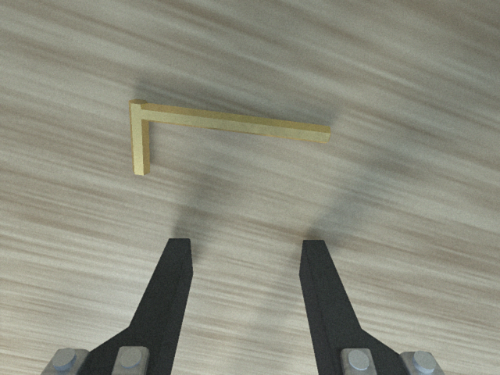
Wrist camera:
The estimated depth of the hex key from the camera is 0.090 m.
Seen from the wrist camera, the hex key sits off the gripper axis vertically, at 0.054 m up.
